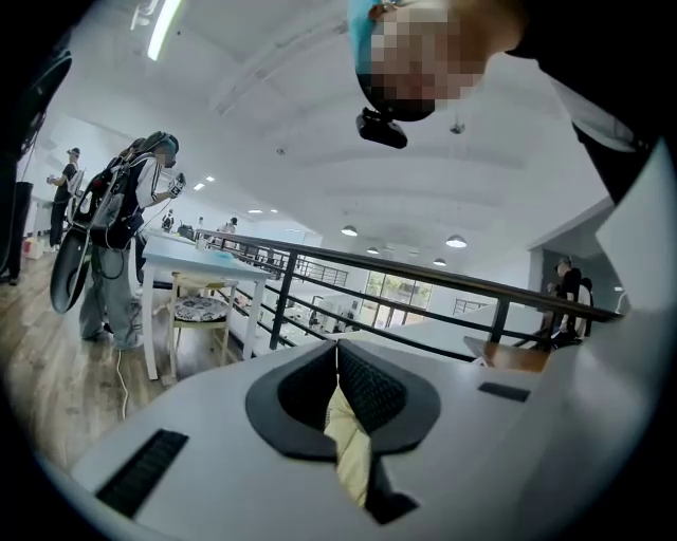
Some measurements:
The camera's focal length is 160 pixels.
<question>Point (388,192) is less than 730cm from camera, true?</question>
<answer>Yes.</answer>
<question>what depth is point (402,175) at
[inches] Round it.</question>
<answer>About 139in.</answer>
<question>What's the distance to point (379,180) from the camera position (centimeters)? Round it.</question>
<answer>The camera is 393cm from point (379,180).</answer>
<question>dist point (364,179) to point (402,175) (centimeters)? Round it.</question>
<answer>Roughly 103cm.</answer>
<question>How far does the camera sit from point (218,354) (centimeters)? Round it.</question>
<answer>I'd estimate 102cm.</answer>
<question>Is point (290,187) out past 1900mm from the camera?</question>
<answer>Yes.</answer>
